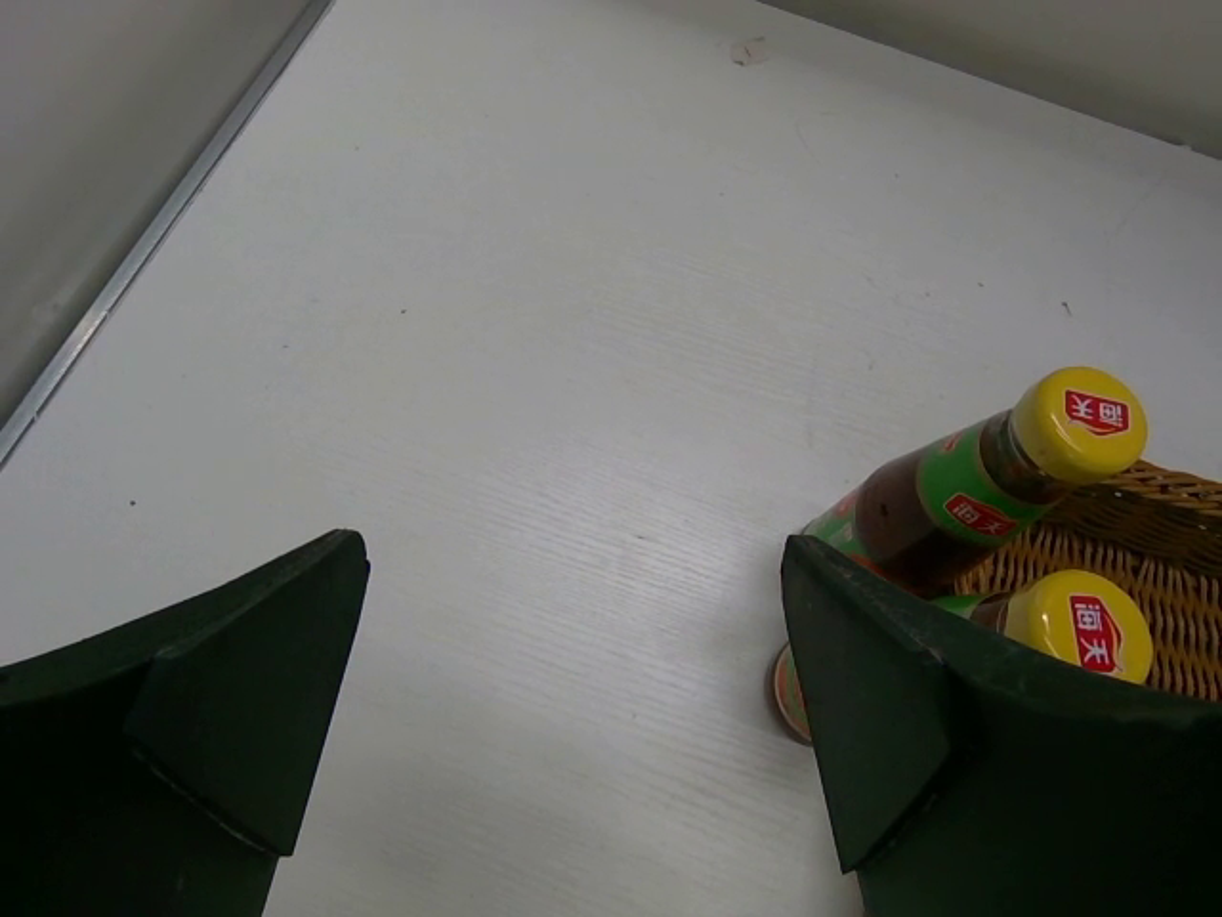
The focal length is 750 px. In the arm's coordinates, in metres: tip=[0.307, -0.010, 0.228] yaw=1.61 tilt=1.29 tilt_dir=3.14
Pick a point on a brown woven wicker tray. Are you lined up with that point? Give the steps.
Brown woven wicker tray: pixel (1142, 530)
Where the gripper would land if it went straight down: (524, 682)
Offset right in the picture ~ 0.306 m
Offset up in the picture ~ 0.072 m
Picture right, in the arm's axes = (cos(yaw), sin(yaw)) = (cos(1.61), sin(1.61)) = (-0.039, 0.999)
Picture up, in the arm's axes = (-sin(yaw), cos(yaw)) = (-0.999, -0.039)
Move = offset right * picture right + offset up * picture up = 0.306 * (-0.039, 0.999) + 0.072 * (-0.999, -0.039) = (-0.084, 0.303) m
Goal = tip + move = (0.307, -0.010) + (-0.084, 0.303) = (0.223, 0.293) m
Length of the move = sqrt((-0.084)**2 + 0.303**2) = 0.314 m
Lined up (within 0.02 m)? 0.314 >= 0.02, so no
